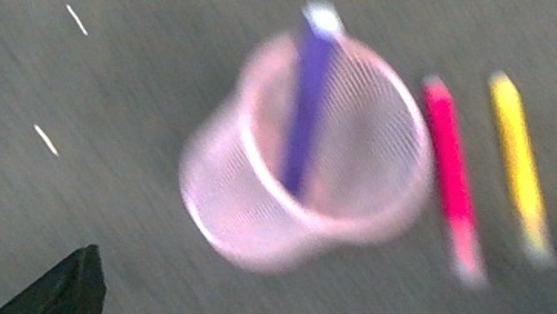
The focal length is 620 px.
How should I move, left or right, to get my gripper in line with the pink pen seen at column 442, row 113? right
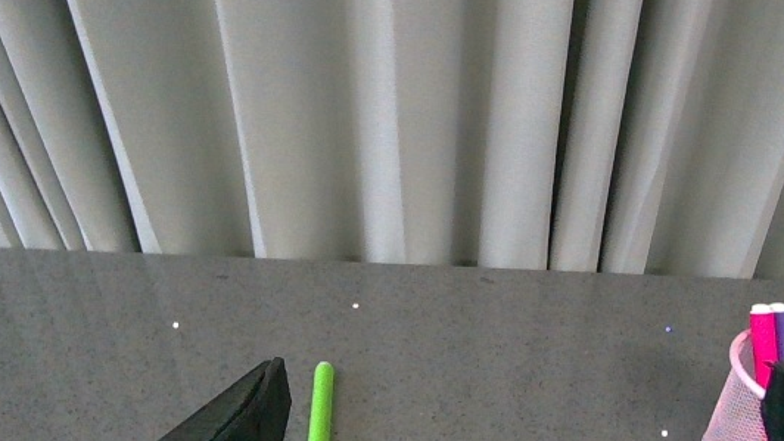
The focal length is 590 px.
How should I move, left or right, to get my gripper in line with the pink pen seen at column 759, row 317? right
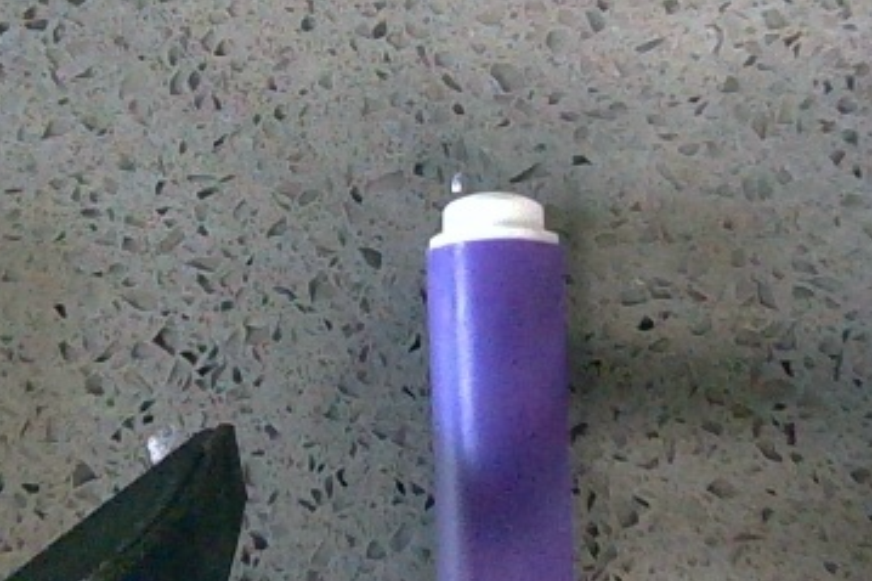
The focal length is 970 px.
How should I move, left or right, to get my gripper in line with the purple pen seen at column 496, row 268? left
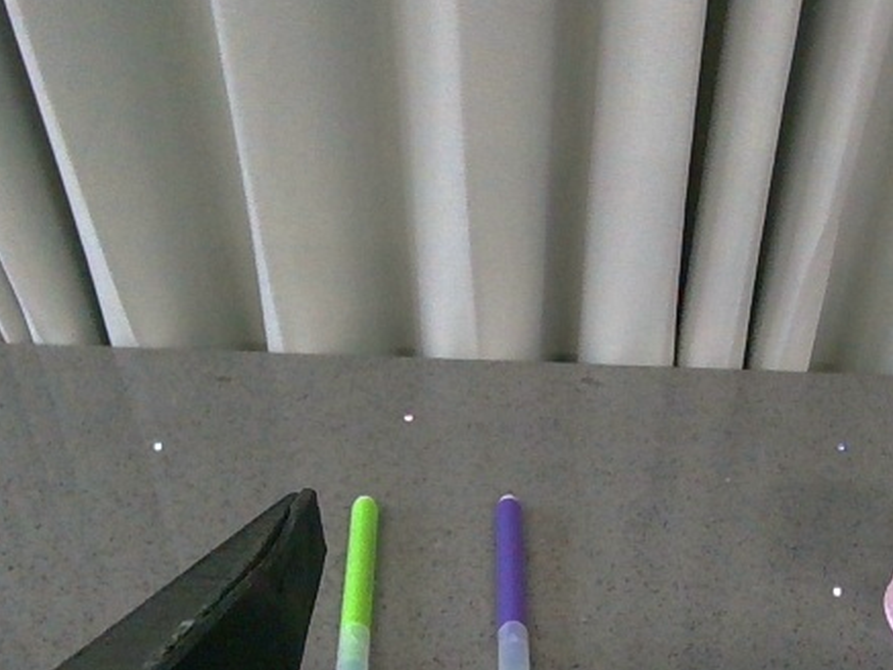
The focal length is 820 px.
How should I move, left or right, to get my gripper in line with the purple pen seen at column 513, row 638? left
